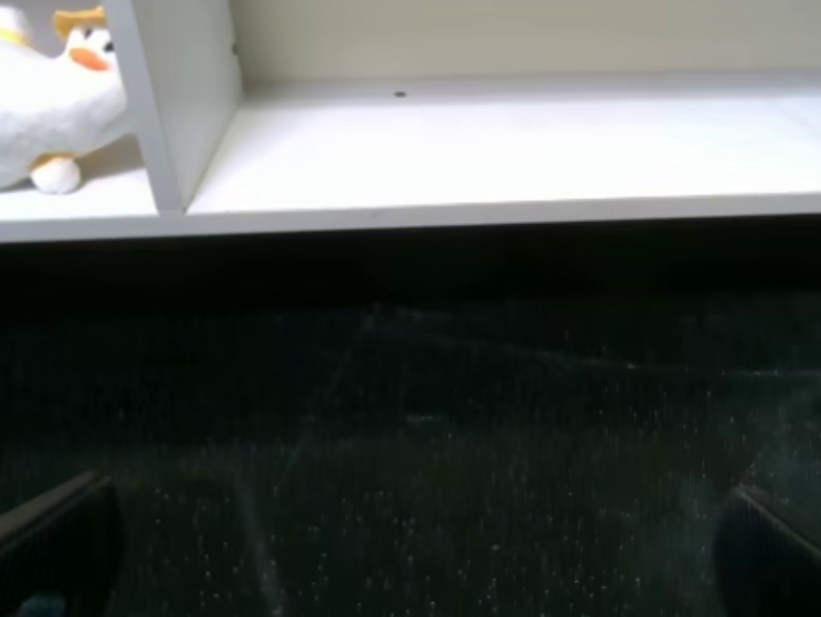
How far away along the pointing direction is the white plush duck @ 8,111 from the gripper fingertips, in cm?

21.7

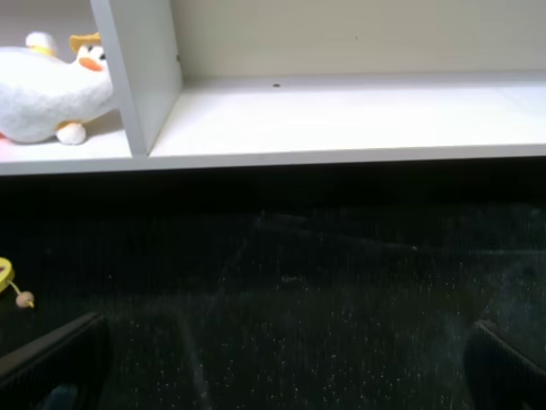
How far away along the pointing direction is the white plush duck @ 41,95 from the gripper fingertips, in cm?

21.6

